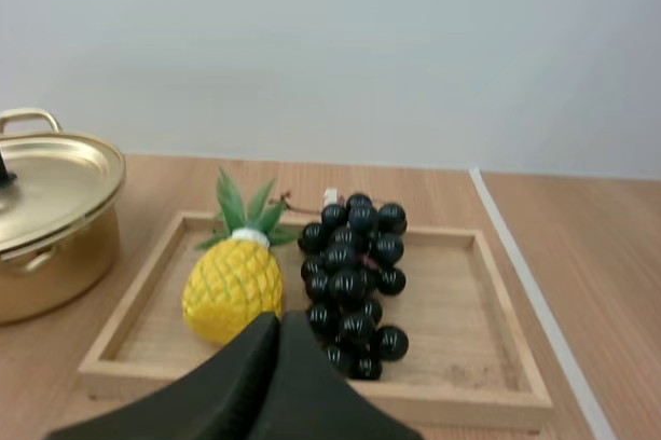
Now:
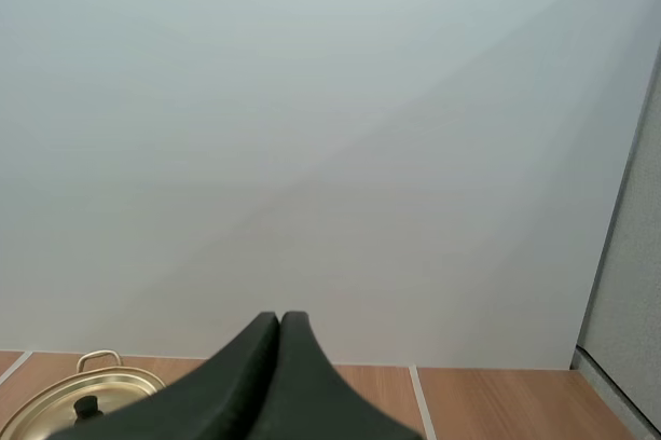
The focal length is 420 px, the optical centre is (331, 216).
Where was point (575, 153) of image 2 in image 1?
out of view
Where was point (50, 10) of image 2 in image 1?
out of view
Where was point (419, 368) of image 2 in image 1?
[483, 172]
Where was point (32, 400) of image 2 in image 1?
out of view
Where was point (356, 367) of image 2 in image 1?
[396, 169]
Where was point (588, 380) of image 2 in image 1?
out of view
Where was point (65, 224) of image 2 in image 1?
out of view
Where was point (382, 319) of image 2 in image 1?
[439, 97]
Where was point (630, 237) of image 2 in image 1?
out of view
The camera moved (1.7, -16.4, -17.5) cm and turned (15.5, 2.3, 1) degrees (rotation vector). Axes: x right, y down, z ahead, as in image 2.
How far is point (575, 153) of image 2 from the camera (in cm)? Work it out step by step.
Same point in image 1: out of view, so can't triangulate
Depth ≈ 55.3 cm
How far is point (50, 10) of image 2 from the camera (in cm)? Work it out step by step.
Same point in image 1: out of view, so can't triangulate
Depth ≈ 48.2 cm
